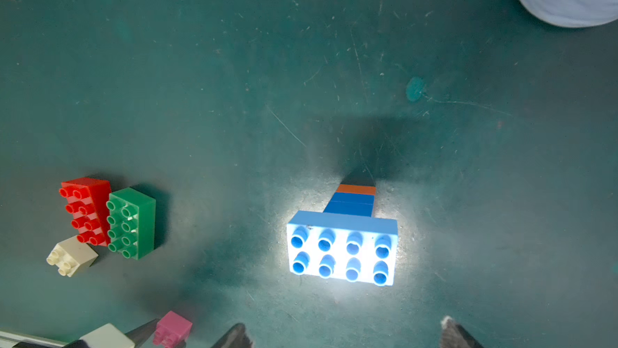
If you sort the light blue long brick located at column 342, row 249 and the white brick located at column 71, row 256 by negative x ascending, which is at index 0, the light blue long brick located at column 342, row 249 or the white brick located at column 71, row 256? the light blue long brick
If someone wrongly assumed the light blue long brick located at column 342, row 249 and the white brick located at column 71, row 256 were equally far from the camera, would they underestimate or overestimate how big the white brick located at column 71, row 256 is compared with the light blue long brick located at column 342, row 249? underestimate
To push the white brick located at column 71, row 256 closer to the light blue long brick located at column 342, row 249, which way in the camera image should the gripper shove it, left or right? right
